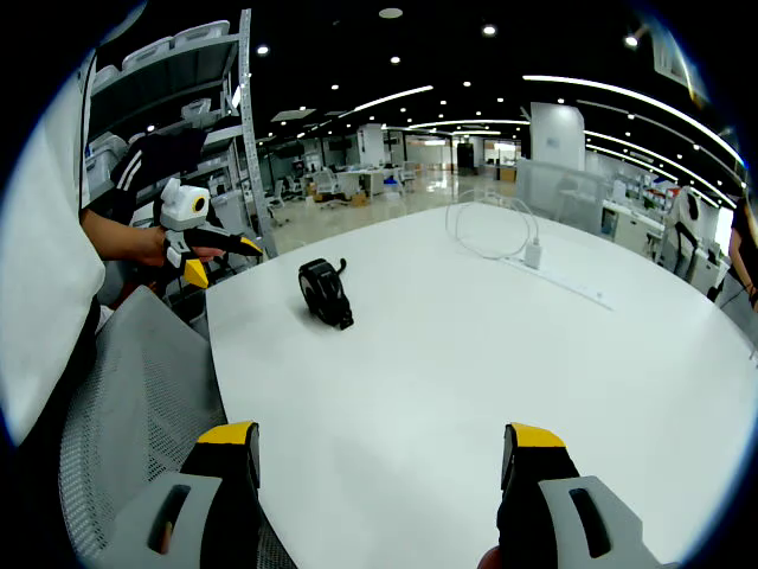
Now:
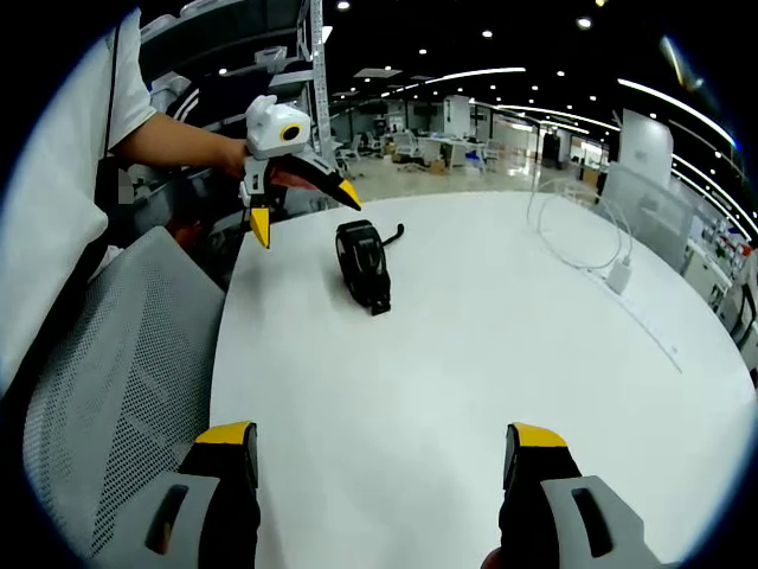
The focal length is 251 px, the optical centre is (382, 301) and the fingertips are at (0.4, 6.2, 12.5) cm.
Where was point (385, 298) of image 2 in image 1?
[348, 314]
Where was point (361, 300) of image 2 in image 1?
[329, 321]
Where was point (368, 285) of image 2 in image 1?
[333, 307]
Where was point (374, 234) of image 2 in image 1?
[330, 267]
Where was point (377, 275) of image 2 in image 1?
[338, 299]
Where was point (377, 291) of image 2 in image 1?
[340, 310]
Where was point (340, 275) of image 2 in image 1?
[305, 306]
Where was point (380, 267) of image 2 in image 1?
[339, 292]
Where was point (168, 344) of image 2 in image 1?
[173, 390]
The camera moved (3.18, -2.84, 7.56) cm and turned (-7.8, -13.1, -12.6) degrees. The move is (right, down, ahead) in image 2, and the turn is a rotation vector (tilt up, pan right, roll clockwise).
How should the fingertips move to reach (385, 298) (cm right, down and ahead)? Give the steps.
In image 1: (348, 314)
Lens distortion: small
With the camera's turn undone = (348, 314) rotated by (7.8, 13.1, 12.6) degrees = (407, 279)
Shift in x = 407 − 385 = 22 px
Pixels from centre = 407 − 382 = 25 px
Depth = (focal length × move right − pixels from centre × move ahead) / shift = (251 × 3.18 − 25 × 7.56) / 22 = (798.18 − 189) / 22 = 609.18 / 22 = 27.7 cm
Right of the camera = (x − centre x) × depth / focal length = (385 − 382) × 27.7 / 251 = 0.3 cm
Down from the camera = (y − centre y) × depth / focal length = (298 − 301) × 27.7 / 251 = -0.3 cm
Offset = (right, down, depth) − fingertips = (0.3, -0.3, 27.7) − (0.4, 6.2, 12.5) = (-0.1, -6.5, 15.2) cm
Is that point where the fingertips would close? no
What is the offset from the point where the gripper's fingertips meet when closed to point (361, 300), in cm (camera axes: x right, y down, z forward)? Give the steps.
In image 1: (329, 321)
Lens distortion: small
With the camera's turn undone = (329, 321) rotated by (7.8, 13.1, 12.6) degrees = (387, 281)
Shift in x = 387 − 361 = 26 px
Pixels from centre = 387 − 382 = 5 px
Depth = (focal length × move right − pixels from centre × move ahead) / shift = (251 × 3.18 − 5 × 7.56) / 26 = (798.18 − 37.8) / 26 = 760.38 / 26 = 29.2 cm
Right of the camera = (x − centre x) × depth / focal length = (361 − 382) × 29.2 / 251 = -2.4 cm
Down from the camera = (y − centre y) × depth / focal length = (300 − 301) × 29.2 / 251 = -0.1 cm
Offset = (right, down, depth) − fingertips = (-2.4, -0.1, 29.2) − (0.4, 6.2, 12.5) = (-2.8, -6.3, 16.7) cm
Is that point where the fingertips would close? no
